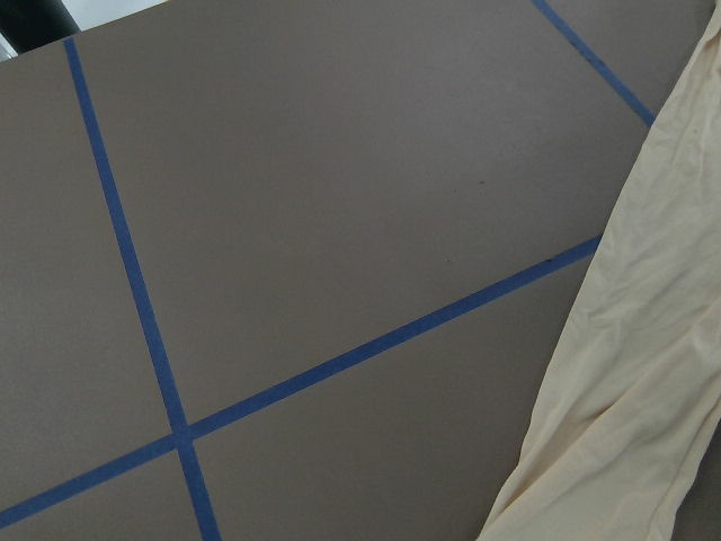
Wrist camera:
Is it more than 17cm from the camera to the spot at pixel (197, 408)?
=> Yes.
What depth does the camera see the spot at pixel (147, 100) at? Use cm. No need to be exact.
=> Approx. 45cm.
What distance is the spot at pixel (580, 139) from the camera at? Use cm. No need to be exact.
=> Approx. 40cm.
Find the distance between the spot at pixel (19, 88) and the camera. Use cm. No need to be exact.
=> Approx. 47cm.
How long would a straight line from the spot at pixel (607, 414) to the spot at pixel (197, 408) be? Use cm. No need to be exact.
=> Approx. 25cm.
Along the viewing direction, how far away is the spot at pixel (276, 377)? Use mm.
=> Approx. 339mm.
